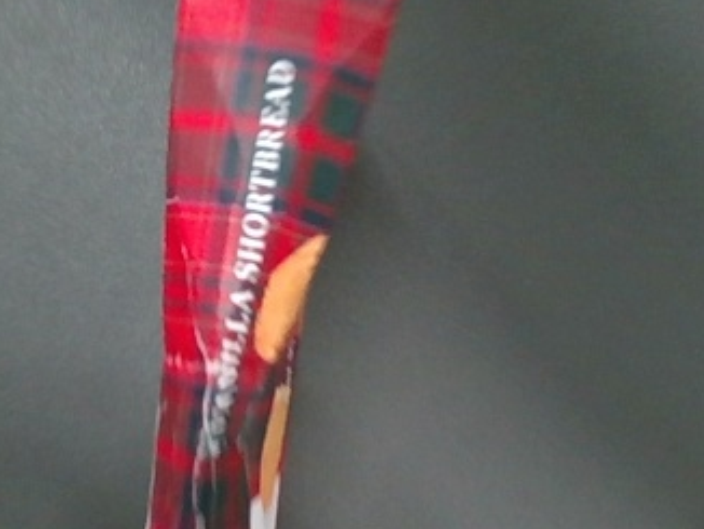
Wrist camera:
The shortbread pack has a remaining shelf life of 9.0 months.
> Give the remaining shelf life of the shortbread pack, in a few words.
9.0 months
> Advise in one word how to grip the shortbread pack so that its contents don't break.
gently
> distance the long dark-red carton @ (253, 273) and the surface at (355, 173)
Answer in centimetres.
12.2cm
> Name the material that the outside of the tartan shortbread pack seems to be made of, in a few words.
thin, glossy plastic film
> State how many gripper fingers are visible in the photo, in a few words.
none visible
